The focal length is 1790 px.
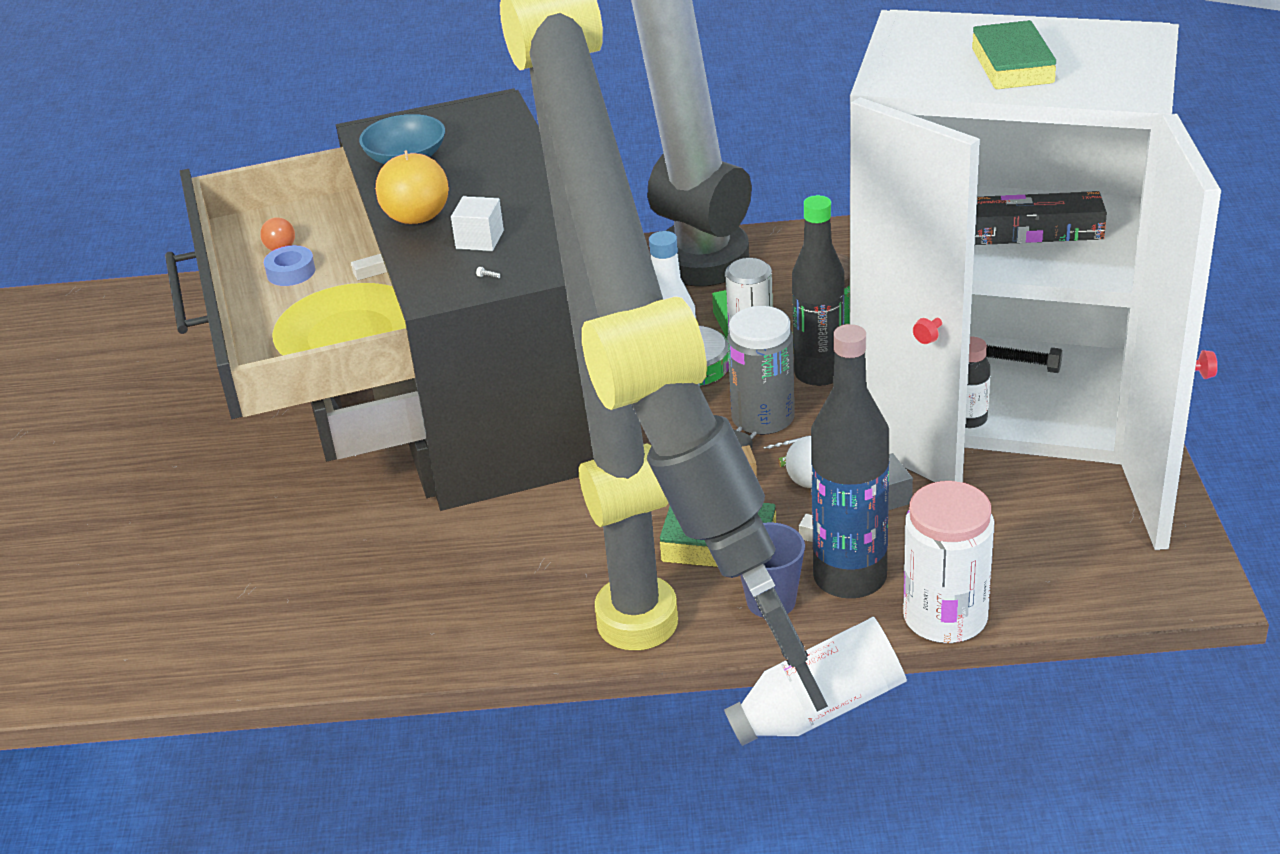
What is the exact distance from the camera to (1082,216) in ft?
6.182

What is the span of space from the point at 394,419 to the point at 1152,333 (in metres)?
0.785

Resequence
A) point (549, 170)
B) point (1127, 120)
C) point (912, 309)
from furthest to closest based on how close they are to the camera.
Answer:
point (912, 309) → point (1127, 120) → point (549, 170)

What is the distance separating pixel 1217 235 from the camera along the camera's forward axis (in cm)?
390.4

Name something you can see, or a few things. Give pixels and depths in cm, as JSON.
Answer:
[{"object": "bottle", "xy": [850, 478], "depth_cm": 171.8}, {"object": "cube", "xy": [477, 223], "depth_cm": 189.3}]

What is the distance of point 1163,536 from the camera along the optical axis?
5.987 ft

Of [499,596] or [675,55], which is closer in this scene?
[499,596]

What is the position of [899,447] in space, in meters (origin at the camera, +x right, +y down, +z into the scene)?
(0.284, 0.022, 1.958)

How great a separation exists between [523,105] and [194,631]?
755 mm

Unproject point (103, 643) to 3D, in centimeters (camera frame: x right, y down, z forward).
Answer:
(-55.2, 22.3, 184.1)

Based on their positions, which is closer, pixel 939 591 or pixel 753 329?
pixel 939 591

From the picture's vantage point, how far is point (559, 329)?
1877 millimetres

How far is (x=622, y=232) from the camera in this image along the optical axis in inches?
50.18

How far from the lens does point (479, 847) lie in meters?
2.713

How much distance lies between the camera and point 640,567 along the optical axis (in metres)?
1.731

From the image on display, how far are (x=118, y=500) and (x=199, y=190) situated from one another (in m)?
0.379

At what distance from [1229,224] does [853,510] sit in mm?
2505

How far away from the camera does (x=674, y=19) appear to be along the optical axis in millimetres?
2051
